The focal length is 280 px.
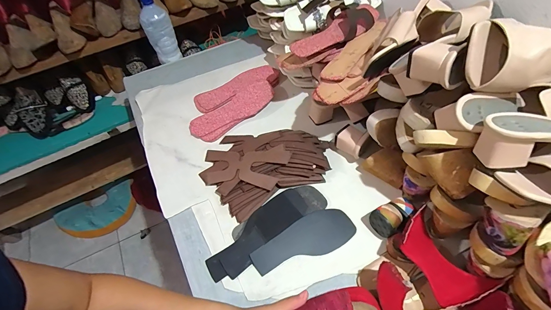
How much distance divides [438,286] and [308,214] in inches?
9.81

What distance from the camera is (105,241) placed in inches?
54.76

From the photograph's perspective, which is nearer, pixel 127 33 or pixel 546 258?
pixel 546 258

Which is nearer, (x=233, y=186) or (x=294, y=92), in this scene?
(x=233, y=186)

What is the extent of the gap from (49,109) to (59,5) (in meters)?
0.357

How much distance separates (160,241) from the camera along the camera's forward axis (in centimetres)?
138.2

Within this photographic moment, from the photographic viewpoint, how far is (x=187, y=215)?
600 mm

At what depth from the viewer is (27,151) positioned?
94.7 centimetres

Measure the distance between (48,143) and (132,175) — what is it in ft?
1.509

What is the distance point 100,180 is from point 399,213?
136.2 centimetres

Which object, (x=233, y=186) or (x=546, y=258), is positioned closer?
(x=546, y=258)

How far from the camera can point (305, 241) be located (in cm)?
55.1

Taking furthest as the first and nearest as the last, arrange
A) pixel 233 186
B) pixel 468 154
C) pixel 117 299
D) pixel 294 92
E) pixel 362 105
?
pixel 294 92 > pixel 362 105 > pixel 233 186 > pixel 468 154 > pixel 117 299

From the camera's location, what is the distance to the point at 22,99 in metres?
0.917

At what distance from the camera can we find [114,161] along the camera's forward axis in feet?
4.854

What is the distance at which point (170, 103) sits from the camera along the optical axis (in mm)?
792

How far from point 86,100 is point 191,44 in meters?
0.428

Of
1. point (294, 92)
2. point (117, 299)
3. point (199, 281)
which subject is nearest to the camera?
point (117, 299)

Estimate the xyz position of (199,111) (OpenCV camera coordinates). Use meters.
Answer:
(-0.207, -0.118, 0.761)

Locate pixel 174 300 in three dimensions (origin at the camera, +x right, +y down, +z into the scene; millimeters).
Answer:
(-131, 188, 363)

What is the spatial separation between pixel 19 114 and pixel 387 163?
114.4cm

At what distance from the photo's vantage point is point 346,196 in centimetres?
60.4

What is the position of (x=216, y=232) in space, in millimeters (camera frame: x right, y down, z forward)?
(-121, 160, 576)
